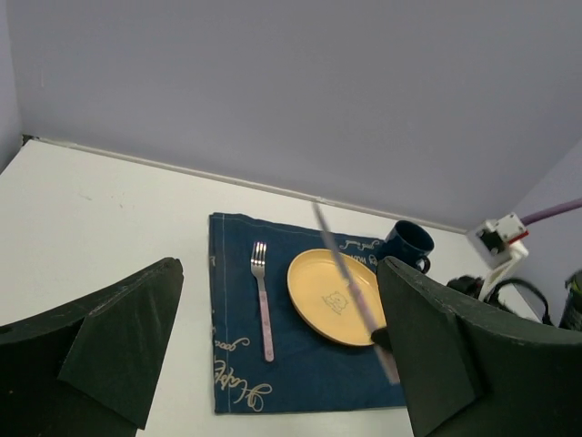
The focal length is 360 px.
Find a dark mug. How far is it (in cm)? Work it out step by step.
Position in the image: (409, 243)
Endpoints: (385, 238), (430, 251)
Apparent span = √((430 - 385)² + (251 - 238)²) = 47 px
Real span ≈ 8.9 cm
Distance from the camera = focal length · real span / apparent span = 360 · 8.9 / 47 = 68.2 cm
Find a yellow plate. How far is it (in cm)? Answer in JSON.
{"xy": [318, 290], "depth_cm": 61.2}
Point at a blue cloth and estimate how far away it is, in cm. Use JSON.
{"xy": [316, 373], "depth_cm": 49.3}
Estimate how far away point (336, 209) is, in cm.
84.3
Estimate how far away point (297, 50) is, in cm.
63.8
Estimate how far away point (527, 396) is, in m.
0.058
